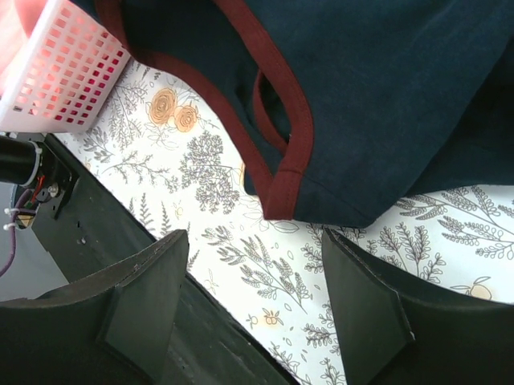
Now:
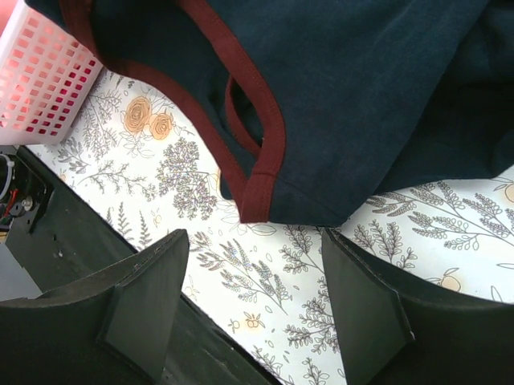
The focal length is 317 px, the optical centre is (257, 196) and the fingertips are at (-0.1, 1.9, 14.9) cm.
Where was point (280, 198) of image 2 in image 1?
[306, 196]
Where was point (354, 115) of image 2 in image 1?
[388, 114]
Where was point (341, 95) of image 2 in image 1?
[375, 93]
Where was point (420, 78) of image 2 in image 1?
[463, 77]
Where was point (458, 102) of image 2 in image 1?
[500, 103]
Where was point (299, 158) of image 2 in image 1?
[327, 156]
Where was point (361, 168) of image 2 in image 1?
[392, 169]
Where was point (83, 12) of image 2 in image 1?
[115, 2]
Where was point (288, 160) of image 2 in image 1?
[316, 158]
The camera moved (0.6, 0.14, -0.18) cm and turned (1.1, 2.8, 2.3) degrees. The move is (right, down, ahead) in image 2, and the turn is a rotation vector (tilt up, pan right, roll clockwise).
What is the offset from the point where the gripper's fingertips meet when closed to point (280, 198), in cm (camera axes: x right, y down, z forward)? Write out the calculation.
Same point in image 1: (306, 196)
Lens distortion: small
Without the rotation = (306, 196) rotated by (-1.1, -2.8, -2.3) degrees = (290, 200)
Parallax in x = 290 - 280 = 10 px
Pixels from centre = 290 - 257 = 33 px
Depth = (focal length * move right - pixels from centre * move ahead) / parallax = (317 * 0.6 - 33 * (-0.18)) / 10 = (190.2 - (-5.94)) / 10 = 196.14 / 10 = 19.6 cm
Right of the camera = (x - centre x) * depth / focal length = (280 - 257) * 19.6 / 317 = 1.4 cm
Down from the camera = (y - centre y) * depth / focal length = (198 - 196) * 19.6 / 317 = 0.1 cm
Offset = (right, down, depth) - fingertips = (1.4, 0.1, 19.6) - (-0.1, 1.9, 14.9) = (1.5, -1.8, 4.7) cm
Is that point where the fingertips would close? no
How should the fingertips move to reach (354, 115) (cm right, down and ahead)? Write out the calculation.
Same point in image 1: (388, 114)
Lens distortion: small
Without the rotation = (388, 114) rotated by (-1.1, -2.8, -2.3) degrees = (366, 117)
Parallax in x = 366 - 354 = 12 px
Pixels from centre = 366 - 257 = 109 px
Depth = (focal length * move right - pixels from centre * move ahead) / parallax = (317 * 0.6 - 109 * (-0.18)) / 12 = (190.2 - (-19.62)) / 12 = 209.82 / 12 = 17.5 cm
Right of the camera = (x - centre x) * depth / focal length = (354 - 257) * 17.5 / 317 = 5.4 cm
Down from the camera = (y - centre y) * depth / focal length = (115 - 196) * 17.5 / 317 = -4.5 cm
Offset = (right, down, depth) - fingertips = (5.4, -4.5, 17.5) - (-0.1, 1.9, 14.9) = (5.5, -6.4, 2.6) cm
Is that point where the fingertips would close? no
